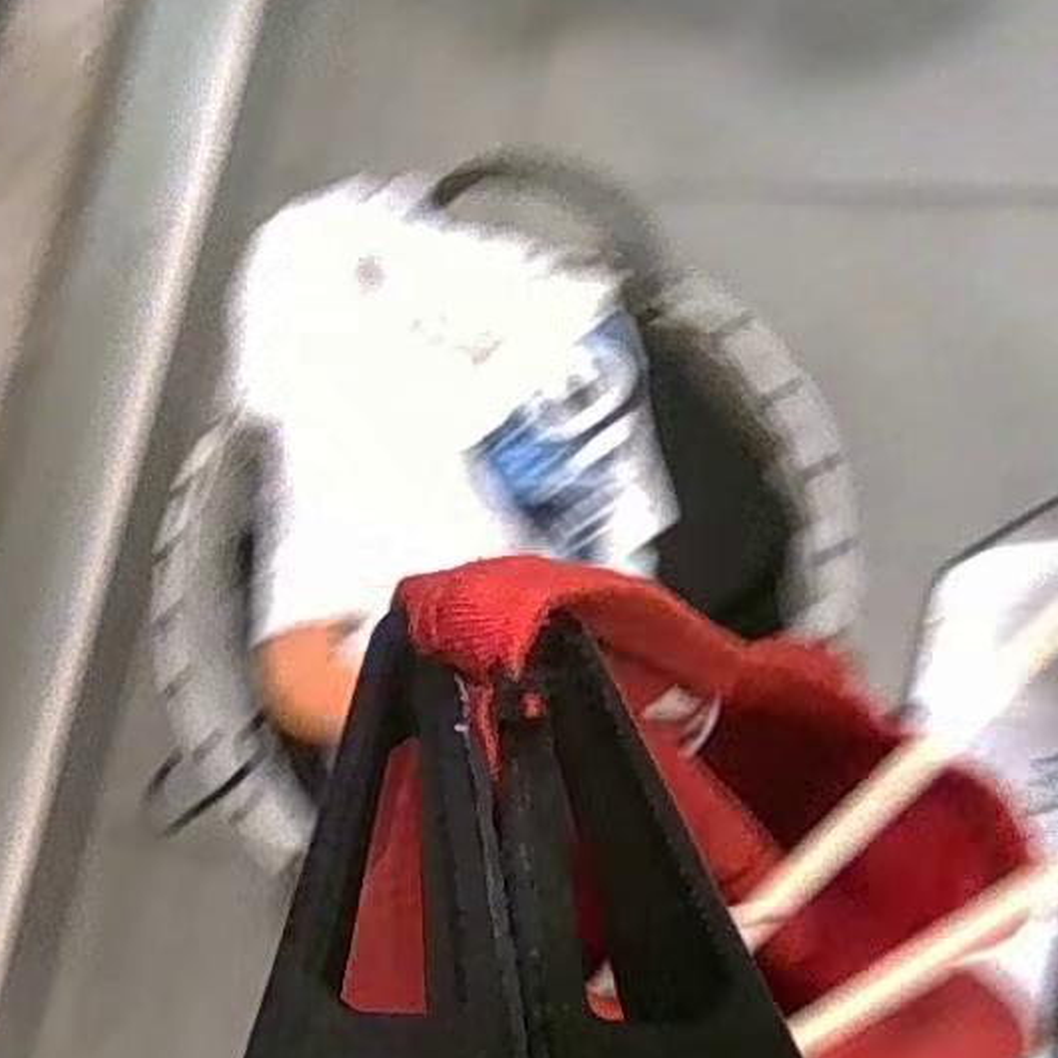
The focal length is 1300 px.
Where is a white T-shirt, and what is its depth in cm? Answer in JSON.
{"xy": [443, 385], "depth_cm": 70.7}
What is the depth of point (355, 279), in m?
0.72
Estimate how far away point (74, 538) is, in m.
1.05
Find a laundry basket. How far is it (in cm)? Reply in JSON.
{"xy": [762, 560], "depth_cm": 68.0}
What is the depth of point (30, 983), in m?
1.08
